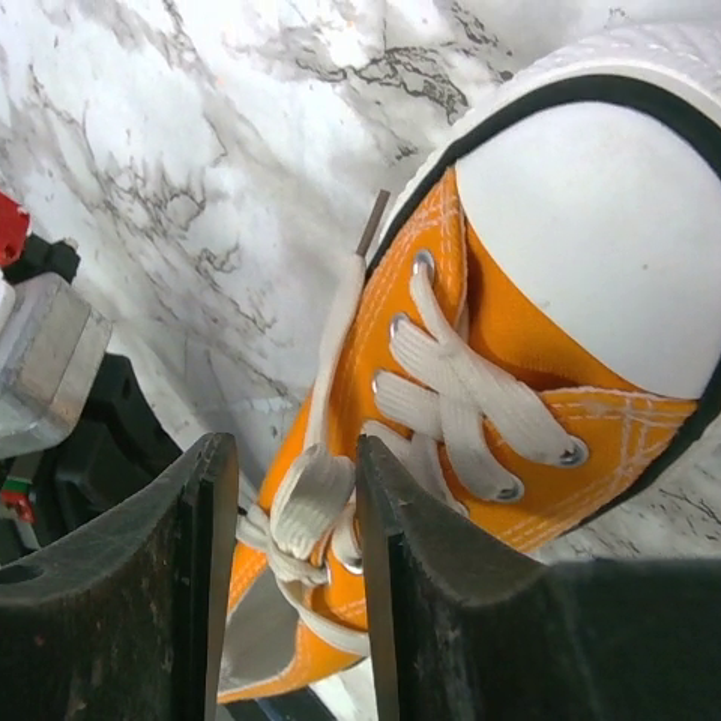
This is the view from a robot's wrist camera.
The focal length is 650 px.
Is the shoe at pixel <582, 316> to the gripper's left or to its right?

right

